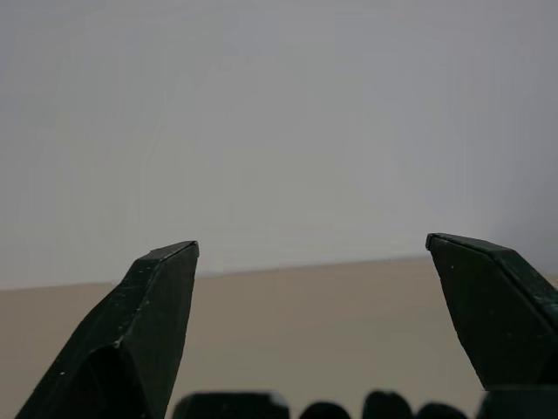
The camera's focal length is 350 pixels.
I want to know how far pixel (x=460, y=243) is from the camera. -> 3.4 inches
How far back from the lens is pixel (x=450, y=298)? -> 3.6 inches
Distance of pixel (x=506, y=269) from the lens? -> 2.8 inches
